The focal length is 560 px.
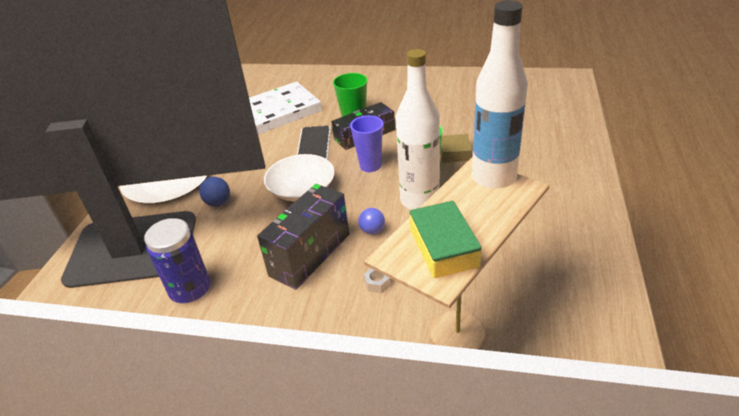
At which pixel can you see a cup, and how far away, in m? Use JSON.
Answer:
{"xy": [350, 96], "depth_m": 1.259}

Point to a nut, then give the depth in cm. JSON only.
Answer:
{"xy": [376, 285], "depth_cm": 90.6}

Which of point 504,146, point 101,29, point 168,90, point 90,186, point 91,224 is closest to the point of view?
point 504,146

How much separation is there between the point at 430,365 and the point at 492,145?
11.27 inches

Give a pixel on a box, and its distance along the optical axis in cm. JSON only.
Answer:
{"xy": [283, 106], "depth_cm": 135.7}

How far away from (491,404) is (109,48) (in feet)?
2.272

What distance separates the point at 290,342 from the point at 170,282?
38.5cm

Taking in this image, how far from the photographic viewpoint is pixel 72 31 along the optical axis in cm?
77.9

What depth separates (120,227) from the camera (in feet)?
3.190

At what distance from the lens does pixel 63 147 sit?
2.829 ft

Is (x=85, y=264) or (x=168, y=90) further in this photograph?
(x=85, y=264)

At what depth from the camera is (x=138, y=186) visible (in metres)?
1.188

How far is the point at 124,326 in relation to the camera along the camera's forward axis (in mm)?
624

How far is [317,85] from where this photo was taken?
4.875 feet

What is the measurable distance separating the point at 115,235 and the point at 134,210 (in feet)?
0.533

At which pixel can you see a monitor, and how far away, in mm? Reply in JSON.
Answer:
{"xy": [119, 114], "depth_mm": 865}

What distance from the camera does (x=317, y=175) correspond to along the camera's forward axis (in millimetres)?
1163

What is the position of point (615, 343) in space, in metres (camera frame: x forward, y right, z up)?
(0.811, 0.356, -0.196)

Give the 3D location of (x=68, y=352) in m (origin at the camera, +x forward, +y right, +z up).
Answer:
(0.685, -0.367, -0.177)

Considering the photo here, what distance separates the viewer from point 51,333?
663mm

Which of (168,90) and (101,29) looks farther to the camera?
(168,90)
